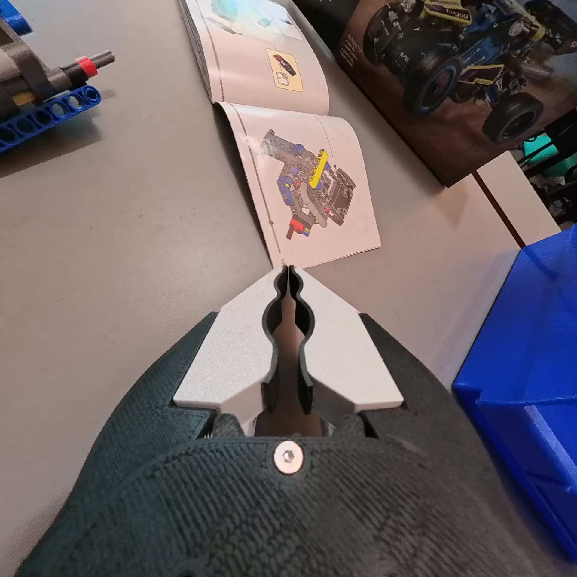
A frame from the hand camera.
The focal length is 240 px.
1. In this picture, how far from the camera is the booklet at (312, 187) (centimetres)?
17.6 centimetres
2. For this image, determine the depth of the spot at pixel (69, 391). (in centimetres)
10.0 centimetres
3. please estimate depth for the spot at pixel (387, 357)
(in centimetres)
7.6 centimetres
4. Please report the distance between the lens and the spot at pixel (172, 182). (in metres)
0.143 metres
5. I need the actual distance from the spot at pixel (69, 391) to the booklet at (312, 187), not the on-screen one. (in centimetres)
17.6 centimetres
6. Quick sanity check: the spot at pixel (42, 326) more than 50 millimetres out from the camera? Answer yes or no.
yes
